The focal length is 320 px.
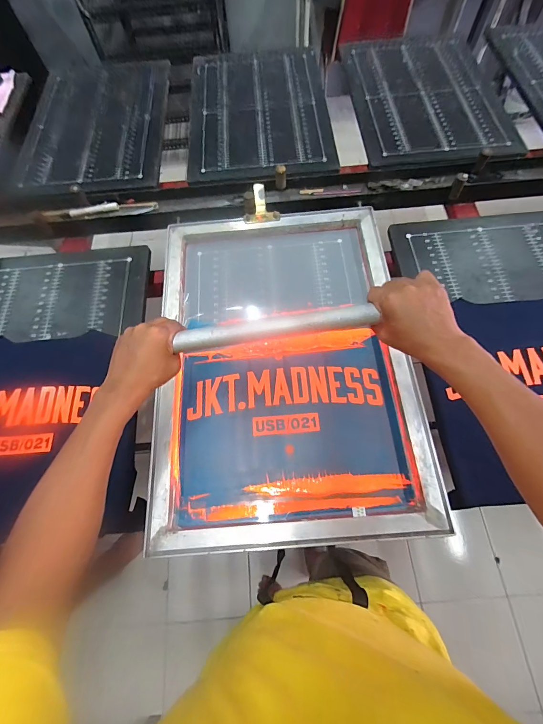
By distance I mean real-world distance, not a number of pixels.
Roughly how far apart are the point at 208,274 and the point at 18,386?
1.428ft

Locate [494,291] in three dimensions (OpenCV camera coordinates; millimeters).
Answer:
(457, -145, 663)

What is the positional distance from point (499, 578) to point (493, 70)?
5.260 ft

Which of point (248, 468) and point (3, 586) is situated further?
point (248, 468)

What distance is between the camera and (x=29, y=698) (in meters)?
0.224

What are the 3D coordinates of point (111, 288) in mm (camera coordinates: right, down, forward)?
(-354, -162, 714)

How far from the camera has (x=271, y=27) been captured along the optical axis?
1.809m

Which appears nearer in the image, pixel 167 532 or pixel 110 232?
pixel 167 532

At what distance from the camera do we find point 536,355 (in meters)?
0.600

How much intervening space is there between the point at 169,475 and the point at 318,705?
367 millimetres

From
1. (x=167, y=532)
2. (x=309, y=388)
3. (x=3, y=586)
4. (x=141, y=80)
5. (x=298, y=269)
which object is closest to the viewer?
(x=3, y=586)

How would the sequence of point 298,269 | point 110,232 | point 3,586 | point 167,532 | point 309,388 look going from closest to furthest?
point 3,586 → point 167,532 → point 309,388 → point 298,269 → point 110,232

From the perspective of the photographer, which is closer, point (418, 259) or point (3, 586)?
point (3, 586)

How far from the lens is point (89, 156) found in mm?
873

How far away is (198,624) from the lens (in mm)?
1110

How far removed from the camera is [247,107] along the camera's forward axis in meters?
0.912

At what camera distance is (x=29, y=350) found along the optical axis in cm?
64.9

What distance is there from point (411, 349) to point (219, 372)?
14.27 inches

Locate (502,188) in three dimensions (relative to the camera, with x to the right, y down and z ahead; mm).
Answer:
(526, -395, 736)

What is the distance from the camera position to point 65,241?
2.575 feet

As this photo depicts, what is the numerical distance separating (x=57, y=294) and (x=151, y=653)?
3.841 feet

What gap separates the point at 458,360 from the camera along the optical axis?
34.7cm

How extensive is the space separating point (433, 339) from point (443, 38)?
46.42 inches
